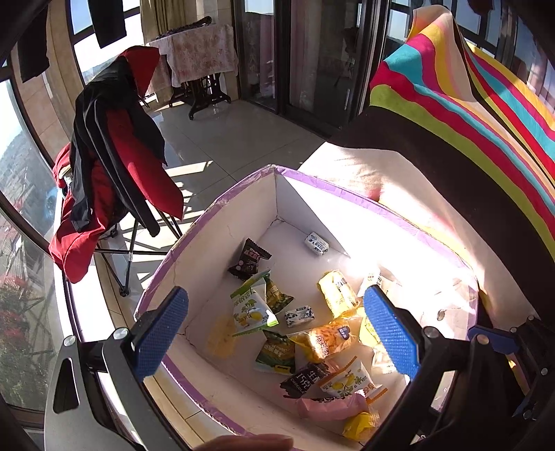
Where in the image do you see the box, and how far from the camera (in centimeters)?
(222, 205), 23.8 centimeters

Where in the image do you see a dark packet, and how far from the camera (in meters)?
(250, 259), 0.289 meters

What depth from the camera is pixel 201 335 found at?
0.246 meters

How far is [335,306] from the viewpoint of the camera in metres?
0.249

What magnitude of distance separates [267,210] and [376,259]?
0.174 meters

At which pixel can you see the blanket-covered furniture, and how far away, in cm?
(451, 146), 10.3 cm

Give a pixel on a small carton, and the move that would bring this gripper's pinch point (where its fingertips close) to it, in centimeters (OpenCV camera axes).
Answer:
(316,243), offset (6.0, -1.3, 18.1)

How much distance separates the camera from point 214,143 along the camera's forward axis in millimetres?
1251

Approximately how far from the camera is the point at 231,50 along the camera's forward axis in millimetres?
1146

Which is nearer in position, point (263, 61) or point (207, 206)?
point (207, 206)

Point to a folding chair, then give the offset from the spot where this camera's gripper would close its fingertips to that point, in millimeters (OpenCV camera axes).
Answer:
(132, 250), offset (-480, 39, 465)

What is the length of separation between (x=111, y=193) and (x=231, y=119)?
121.5cm

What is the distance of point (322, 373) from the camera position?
209mm

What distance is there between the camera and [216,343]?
241 mm

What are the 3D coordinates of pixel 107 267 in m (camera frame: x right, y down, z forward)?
(-0.782, 0.181, 0.751)

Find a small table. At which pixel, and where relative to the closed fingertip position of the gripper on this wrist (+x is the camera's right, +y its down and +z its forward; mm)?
(194, 59), offset (-558, -1188, 907)

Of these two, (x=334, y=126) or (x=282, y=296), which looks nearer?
(x=282, y=296)

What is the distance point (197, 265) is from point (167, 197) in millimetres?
253

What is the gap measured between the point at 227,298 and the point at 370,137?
0.846 feet

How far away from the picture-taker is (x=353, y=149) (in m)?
0.180

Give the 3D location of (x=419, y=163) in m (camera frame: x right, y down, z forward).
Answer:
(0.112, -0.051, 0.134)

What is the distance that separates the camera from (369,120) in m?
0.145

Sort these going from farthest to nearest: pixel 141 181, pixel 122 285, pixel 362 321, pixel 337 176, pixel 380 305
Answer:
pixel 122 285 > pixel 141 181 > pixel 362 321 > pixel 337 176 > pixel 380 305
